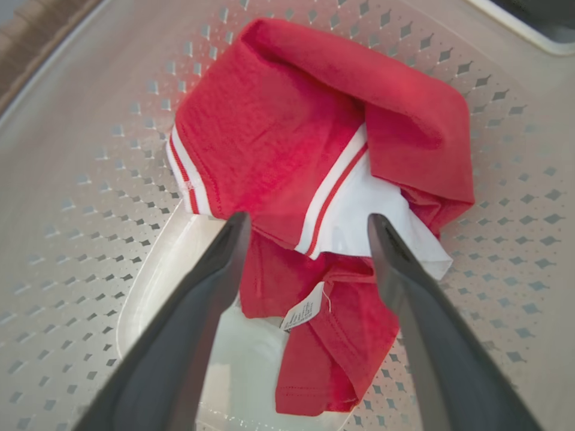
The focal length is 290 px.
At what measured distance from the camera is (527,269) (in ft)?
0.556

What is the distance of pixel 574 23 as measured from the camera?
0.110 metres

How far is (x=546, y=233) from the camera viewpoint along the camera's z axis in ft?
0.535

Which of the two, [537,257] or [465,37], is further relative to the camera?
[537,257]

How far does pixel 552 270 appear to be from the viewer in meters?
0.155

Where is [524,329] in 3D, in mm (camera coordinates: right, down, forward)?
(134, 65, 157)

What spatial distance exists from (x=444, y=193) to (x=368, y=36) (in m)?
0.104

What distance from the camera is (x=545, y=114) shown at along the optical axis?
14.5cm

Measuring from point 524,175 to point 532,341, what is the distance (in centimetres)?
9.8

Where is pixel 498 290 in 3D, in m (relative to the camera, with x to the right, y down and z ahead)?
(0.137, 0.049, 0.183)

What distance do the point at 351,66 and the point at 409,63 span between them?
46mm

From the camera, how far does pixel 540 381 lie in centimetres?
13.7

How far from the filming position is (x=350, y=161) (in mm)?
174

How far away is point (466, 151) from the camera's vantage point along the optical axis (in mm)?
172

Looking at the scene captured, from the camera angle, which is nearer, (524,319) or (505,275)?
(524,319)

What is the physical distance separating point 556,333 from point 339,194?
0.134m

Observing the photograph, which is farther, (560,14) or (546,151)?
(546,151)

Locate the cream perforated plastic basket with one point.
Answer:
[67,252]
